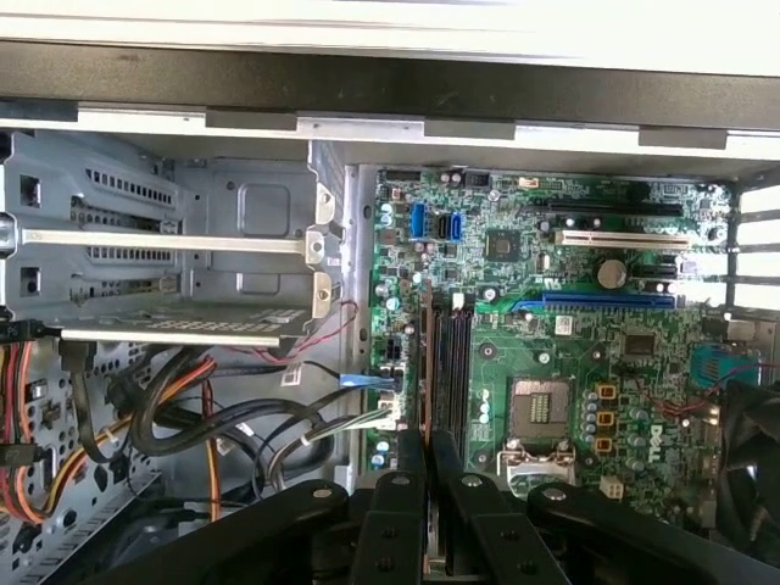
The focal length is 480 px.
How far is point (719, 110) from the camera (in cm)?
16.5
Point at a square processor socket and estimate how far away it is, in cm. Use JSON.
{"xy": [538, 401], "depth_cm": 33.0}
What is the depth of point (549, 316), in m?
0.327
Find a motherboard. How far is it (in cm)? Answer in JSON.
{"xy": [549, 319], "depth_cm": 32.7}
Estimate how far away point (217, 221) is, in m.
0.332
